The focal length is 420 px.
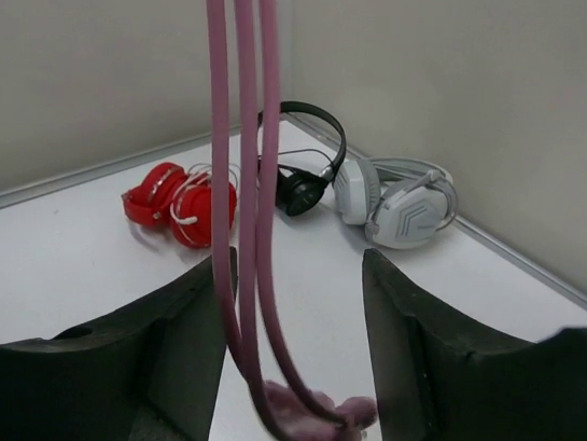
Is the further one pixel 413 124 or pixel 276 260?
pixel 413 124

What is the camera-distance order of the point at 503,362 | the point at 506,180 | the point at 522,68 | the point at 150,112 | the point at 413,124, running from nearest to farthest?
the point at 503,362 < the point at 522,68 < the point at 506,180 < the point at 413,124 < the point at 150,112

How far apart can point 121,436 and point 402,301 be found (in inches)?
2.33

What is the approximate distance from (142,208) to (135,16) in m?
0.339

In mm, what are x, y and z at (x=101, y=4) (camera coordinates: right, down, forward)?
(-287, -323, 629)

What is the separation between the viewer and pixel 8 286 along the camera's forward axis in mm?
506

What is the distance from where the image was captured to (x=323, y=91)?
0.852m

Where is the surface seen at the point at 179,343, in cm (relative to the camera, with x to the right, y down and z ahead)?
(-2.3, 2.5, 8.7)

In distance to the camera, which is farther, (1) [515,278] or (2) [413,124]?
(2) [413,124]

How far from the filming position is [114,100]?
2.351 ft

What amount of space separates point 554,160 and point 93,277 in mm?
604

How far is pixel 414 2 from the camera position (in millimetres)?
608

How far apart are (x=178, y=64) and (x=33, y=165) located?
0.955 feet

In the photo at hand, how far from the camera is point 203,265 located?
0.405 ft

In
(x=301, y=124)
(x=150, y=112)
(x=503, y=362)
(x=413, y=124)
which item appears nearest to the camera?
(x=503, y=362)

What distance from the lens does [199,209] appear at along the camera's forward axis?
53.0 cm

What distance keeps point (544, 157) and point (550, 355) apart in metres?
0.606

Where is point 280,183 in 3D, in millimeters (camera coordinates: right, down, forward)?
(-18, -52, 599)

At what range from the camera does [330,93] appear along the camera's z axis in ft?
2.752

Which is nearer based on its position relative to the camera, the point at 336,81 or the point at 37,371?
the point at 37,371

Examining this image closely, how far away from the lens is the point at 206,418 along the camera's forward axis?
11.0 cm

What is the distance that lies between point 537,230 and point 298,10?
596 mm

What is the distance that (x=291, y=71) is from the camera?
2.990ft
